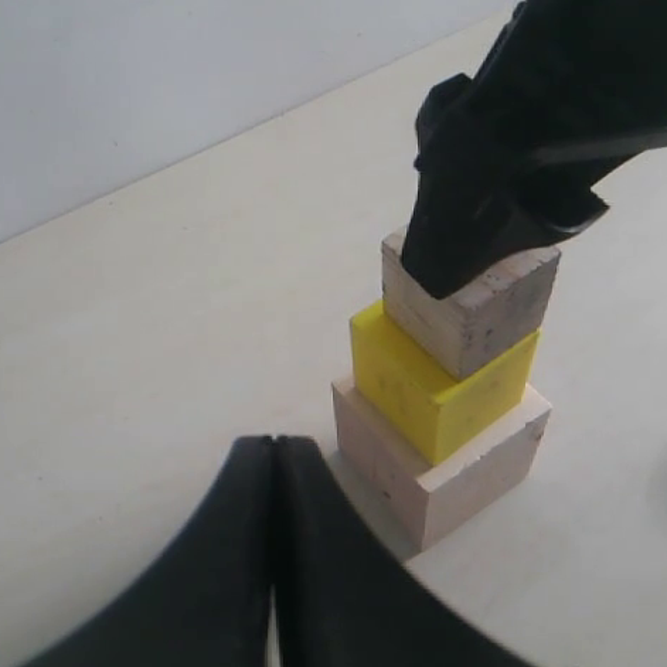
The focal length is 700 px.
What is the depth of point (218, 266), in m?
0.539
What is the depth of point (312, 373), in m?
0.468
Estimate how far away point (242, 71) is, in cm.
59.9
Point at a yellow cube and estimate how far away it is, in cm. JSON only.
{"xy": [438, 411], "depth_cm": 29.5}
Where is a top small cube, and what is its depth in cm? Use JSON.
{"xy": [466, 327], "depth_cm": 25.8}
